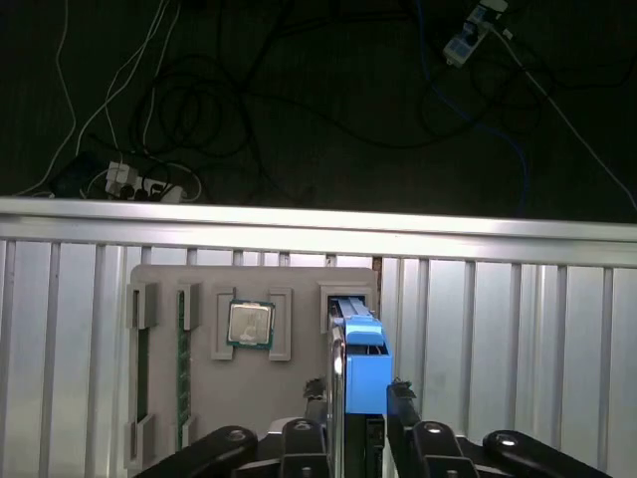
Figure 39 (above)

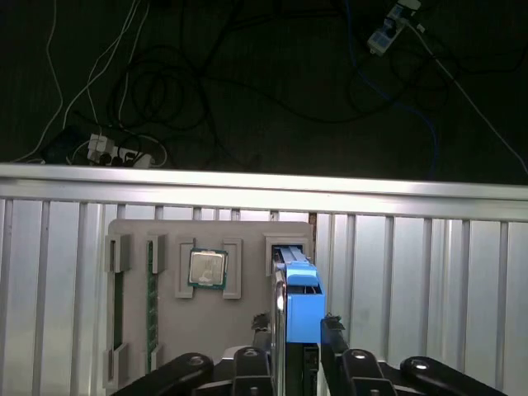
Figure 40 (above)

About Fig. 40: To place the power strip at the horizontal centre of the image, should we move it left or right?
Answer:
left
